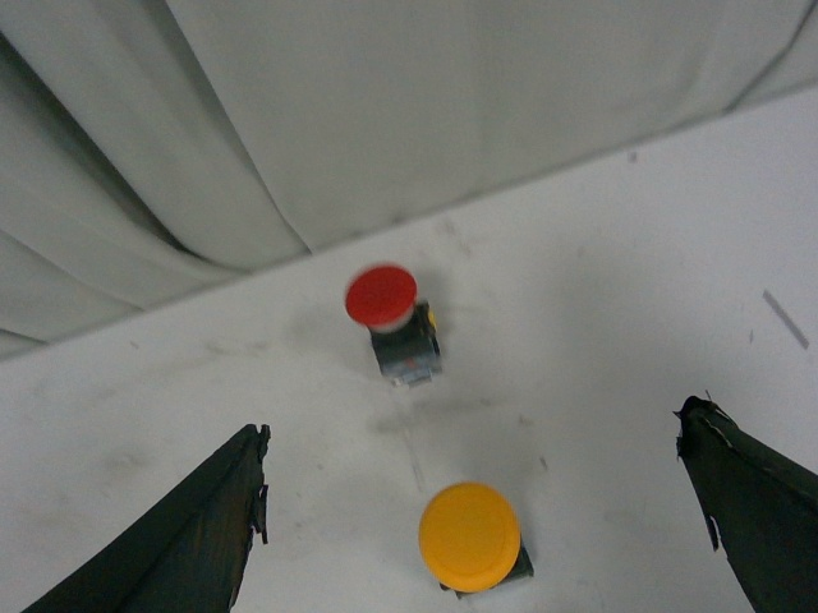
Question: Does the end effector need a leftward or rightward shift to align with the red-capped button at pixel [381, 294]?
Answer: Left.

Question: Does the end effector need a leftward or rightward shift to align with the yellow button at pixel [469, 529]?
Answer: Right.

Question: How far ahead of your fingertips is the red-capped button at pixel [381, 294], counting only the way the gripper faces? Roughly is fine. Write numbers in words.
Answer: One hundred fifty-five millimetres.

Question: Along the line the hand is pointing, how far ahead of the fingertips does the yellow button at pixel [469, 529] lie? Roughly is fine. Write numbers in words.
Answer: Forty-eight millimetres.

